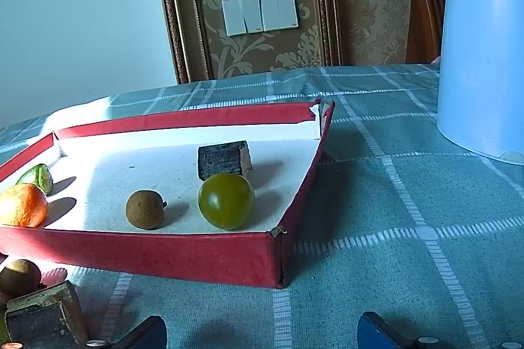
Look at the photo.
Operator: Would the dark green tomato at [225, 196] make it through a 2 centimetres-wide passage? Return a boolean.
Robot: False
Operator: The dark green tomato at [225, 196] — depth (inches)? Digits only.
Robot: 8.7
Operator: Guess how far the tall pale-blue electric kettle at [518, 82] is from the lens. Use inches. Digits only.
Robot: 9.6
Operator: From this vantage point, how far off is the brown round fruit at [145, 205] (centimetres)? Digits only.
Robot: 23.9
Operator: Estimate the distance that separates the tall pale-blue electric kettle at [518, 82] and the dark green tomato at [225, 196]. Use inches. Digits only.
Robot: 9.9
